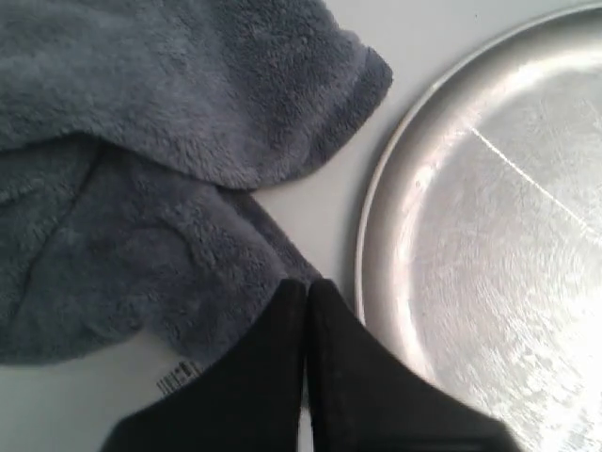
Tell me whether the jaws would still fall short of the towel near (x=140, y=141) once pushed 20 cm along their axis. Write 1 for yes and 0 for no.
0

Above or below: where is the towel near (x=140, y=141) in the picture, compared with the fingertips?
Above

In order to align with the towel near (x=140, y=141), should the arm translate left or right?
Left

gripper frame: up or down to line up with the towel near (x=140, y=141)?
Up

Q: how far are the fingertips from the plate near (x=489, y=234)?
About 13.5 cm

